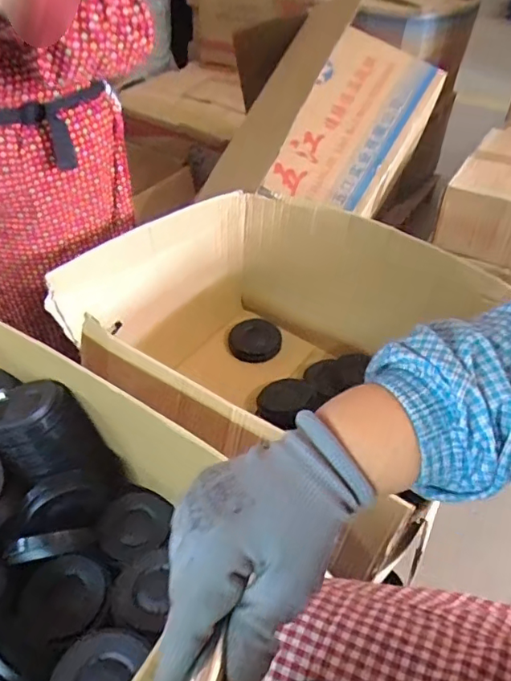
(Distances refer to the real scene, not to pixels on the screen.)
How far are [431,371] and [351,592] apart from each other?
0.743 feet

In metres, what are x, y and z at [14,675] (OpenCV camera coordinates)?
(-0.254, 0.354, 0.553)

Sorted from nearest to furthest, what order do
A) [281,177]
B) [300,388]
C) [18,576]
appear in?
1. [18,576]
2. [300,388]
3. [281,177]

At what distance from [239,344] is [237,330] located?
34 mm

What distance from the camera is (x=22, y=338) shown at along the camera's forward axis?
2.565ft

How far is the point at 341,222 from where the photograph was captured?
3.490 feet

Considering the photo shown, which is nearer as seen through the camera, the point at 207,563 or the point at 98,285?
the point at 207,563

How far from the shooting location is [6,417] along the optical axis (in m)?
0.75

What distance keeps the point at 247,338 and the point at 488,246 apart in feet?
2.49

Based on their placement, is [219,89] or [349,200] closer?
[349,200]

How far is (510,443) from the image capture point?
0.27 m

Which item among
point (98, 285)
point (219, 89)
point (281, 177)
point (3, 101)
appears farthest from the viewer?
point (219, 89)

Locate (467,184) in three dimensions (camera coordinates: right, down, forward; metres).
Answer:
(0.561, -0.414, 1.388)

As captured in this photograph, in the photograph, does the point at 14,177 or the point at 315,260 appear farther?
the point at 315,260

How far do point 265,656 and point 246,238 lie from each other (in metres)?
0.96

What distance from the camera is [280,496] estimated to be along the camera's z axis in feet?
0.86

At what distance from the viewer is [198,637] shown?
247mm

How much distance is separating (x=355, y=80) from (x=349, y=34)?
9.2 centimetres

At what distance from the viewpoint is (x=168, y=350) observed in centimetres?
137.9

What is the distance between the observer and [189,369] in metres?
1.43

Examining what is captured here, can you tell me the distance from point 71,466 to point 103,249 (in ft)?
1.30

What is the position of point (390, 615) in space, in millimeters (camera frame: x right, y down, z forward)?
(102, 206, 393)

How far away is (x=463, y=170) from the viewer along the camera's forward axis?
4.445ft
